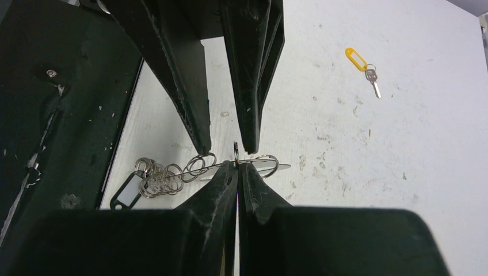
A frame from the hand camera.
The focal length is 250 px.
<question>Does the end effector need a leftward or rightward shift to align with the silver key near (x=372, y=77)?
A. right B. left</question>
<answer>A. right</answer>
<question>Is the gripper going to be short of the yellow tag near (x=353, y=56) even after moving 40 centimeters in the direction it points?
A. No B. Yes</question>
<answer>A. No</answer>
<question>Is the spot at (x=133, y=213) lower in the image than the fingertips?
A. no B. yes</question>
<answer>B. yes</answer>
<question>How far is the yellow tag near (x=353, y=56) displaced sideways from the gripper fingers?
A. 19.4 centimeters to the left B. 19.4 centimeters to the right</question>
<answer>B. 19.4 centimeters to the right</answer>
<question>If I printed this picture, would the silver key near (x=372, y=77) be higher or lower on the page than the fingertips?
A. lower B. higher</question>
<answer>B. higher</answer>
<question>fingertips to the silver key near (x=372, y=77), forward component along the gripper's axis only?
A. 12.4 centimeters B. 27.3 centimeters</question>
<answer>B. 27.3 centimeters</answer>
